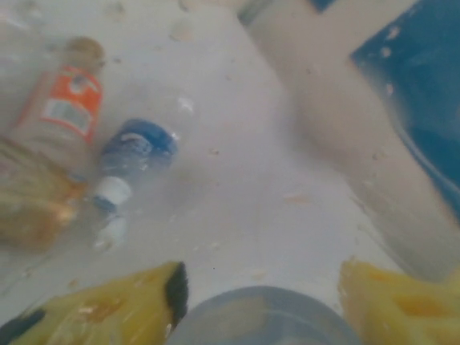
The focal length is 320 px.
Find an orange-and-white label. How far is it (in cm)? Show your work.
Pixel: (72, 106)
Edges: (52, 90), (99, 112)
Apparent size = √((99 − 52)² + (112 − 90)²) = 52 px
Physical size ≈ 4.4 cm
Distance from the camera = focal length × physical size / apparent size = 320 × 4.4 / 52 = 27.1 cm
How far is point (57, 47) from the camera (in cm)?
35.9
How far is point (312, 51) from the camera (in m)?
0.690
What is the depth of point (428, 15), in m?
0.552
